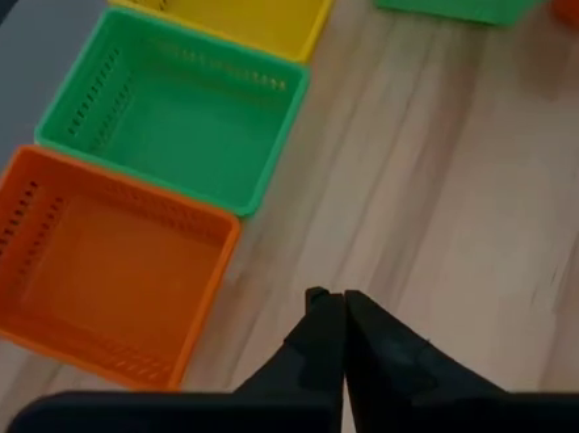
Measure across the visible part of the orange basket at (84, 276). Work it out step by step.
Physical size ≈ 11.3 cm
Edge pixels: (51, 356), (119, 175)
Size in pixels = √((119 - 51)² + (356 - 175)²) = 193 px
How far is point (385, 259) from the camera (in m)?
0.318
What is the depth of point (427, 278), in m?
0.316
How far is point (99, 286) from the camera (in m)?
0.303
